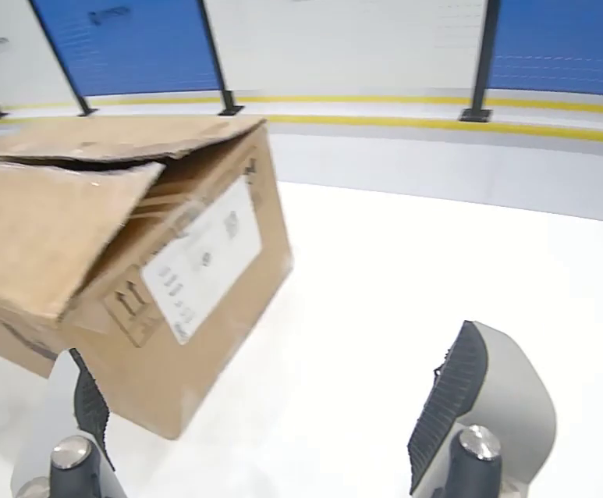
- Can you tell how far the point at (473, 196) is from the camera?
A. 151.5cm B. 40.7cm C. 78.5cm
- A. 151.5cm
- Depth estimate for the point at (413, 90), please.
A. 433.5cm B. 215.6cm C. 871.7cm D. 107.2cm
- B. 215.6cm
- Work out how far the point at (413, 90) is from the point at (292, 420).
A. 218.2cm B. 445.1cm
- A. 218.2cm
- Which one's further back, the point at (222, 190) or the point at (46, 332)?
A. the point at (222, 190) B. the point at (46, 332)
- A. the point at (222, 190)
